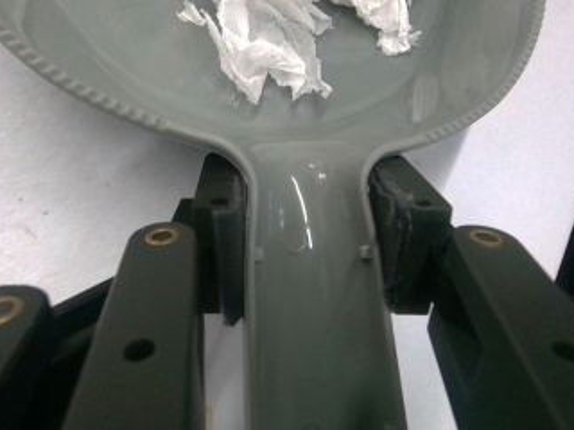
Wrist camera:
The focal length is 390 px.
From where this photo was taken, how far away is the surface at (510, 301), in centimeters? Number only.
6.2
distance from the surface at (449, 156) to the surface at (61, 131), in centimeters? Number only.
12.7
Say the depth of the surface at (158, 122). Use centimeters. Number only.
8.9
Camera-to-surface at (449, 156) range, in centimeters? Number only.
14.1
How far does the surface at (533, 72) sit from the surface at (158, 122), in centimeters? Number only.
15.3
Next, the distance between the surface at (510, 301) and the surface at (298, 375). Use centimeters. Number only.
4.2
